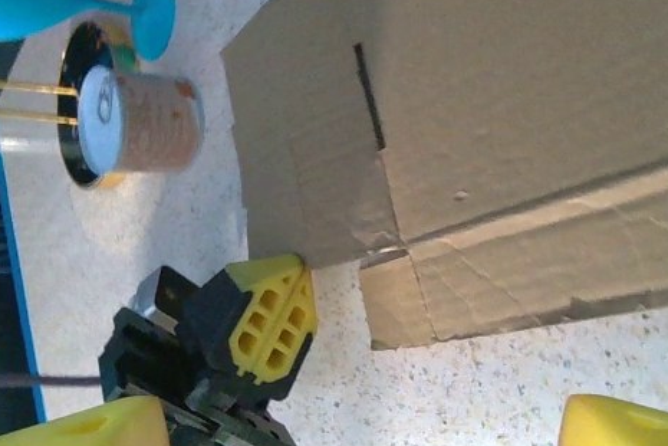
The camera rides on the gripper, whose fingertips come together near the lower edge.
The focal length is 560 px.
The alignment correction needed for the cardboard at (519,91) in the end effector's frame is 0.066 metres right and 0.016 metres up.
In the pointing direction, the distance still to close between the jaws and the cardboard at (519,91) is 0.161 metres.
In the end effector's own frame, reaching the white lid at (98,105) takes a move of 0.186 metres left, 0.034 metres down and 0.324 metres forward.
